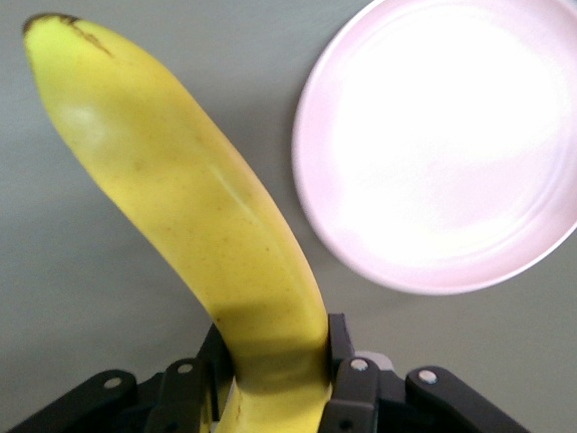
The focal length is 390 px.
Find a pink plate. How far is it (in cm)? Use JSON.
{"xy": [458, 127], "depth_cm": 24.7}
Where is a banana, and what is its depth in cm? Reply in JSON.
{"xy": [148, 144], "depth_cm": 9.6}
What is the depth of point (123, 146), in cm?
9.5
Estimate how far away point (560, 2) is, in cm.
21.7
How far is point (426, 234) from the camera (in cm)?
26.6
